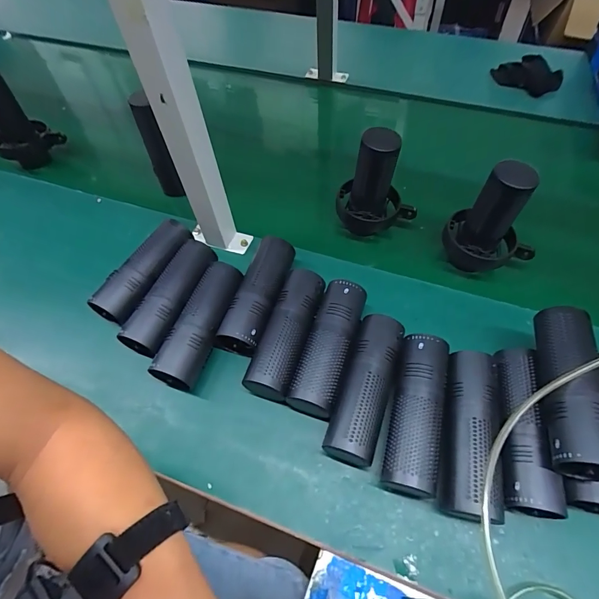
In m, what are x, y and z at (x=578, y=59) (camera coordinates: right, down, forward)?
(0.776, -0.670, 0.966)

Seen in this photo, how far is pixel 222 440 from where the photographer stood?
0.442 m

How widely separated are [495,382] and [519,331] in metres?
0.134

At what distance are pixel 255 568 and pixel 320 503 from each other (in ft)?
0.408

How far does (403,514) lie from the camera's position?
390mm

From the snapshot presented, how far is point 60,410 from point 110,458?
52mm

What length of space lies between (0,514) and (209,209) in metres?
0.391

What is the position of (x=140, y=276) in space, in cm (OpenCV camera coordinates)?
(-21.3, -3.3, 50.7)

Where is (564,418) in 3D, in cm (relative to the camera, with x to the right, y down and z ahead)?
(24.7, 11.1, 34.2)

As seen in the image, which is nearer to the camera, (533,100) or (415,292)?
(415,292)

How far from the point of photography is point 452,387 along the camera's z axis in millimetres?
407

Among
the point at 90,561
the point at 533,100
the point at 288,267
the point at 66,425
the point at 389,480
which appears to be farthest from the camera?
the point at 533,100

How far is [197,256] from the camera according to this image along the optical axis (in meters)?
0.520

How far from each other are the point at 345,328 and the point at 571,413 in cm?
23.4

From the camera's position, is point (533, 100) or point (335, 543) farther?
point (533, 100)

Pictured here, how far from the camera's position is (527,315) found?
0.495 metres

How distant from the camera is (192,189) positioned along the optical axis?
0.501m

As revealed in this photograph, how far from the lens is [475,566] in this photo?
36.1 centimetres

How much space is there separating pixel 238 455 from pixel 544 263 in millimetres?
530

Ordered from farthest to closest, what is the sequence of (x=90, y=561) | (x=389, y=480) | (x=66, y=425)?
(x=389, y=480)
(x=66, y=425)
(x=90, y=561)

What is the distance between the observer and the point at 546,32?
1704mm

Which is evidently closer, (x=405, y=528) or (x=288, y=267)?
(x=405, y=528)

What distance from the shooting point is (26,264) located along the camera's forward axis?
0.606 metres
